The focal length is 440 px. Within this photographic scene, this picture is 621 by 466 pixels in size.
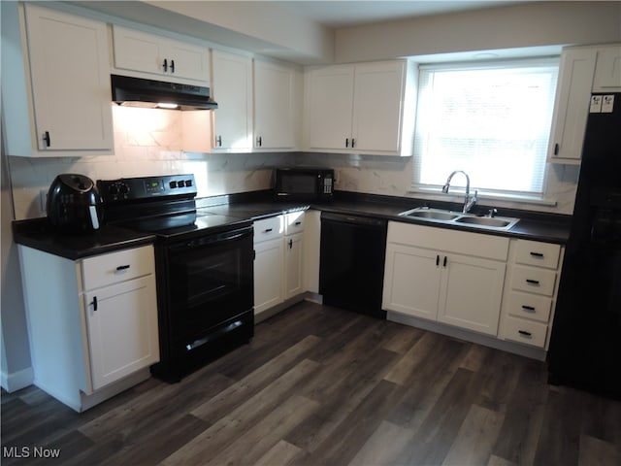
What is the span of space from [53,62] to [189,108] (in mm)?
982

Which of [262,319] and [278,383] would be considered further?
[262,319]

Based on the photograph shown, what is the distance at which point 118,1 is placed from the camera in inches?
88.0

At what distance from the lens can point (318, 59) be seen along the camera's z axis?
3.78 meters

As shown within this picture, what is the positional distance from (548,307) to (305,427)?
1805 millimetres

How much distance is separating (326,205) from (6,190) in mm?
2367

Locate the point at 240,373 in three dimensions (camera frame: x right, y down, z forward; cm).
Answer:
(-45, 90, 281)

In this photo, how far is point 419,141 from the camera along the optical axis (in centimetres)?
389

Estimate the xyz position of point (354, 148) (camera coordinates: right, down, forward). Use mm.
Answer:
(397, -764, 3918)

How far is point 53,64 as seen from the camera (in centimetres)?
224

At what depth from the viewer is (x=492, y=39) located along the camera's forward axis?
3.14 meters

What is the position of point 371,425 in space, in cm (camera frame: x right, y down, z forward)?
(33, 104, 234)

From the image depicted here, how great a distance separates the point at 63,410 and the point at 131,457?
24.6 inches

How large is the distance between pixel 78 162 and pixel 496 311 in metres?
2.96

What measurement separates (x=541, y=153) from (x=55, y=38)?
335cm

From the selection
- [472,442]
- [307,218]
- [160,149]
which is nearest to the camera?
[472,442]

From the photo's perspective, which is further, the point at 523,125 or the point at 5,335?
the point at 523,125

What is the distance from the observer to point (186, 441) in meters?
2.18

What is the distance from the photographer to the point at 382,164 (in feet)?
13.4

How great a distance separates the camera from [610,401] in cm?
262

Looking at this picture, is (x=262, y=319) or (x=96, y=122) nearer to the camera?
(x=96, y=122)

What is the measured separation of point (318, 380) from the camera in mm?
2758

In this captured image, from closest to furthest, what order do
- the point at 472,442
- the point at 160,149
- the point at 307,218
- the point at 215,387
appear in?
the point at 472,442
the point at 215,387
the point at 160,149
the point at 307,218
